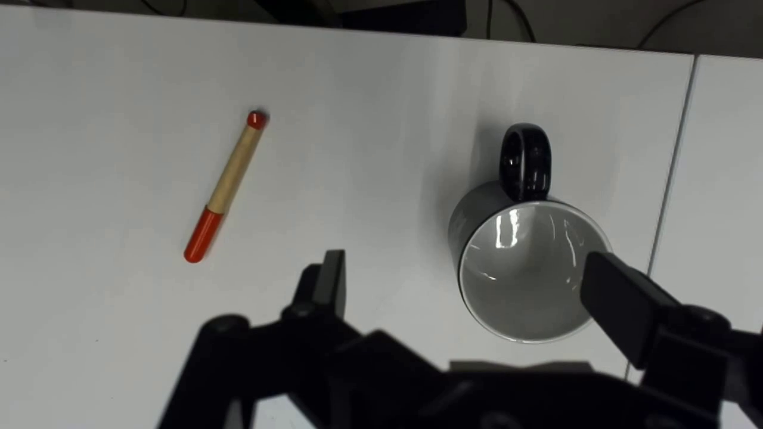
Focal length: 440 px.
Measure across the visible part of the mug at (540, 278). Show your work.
Actual span ≈ 11.7 cm
Opposite edges: (484, 184), (573, 333)
Span in pixels = √((573 − 484)² + (333 − 184)²) = 174 px
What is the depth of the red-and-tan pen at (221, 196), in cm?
35.8
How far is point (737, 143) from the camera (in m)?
0.315
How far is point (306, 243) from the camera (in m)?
0.359
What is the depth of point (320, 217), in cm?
35.3
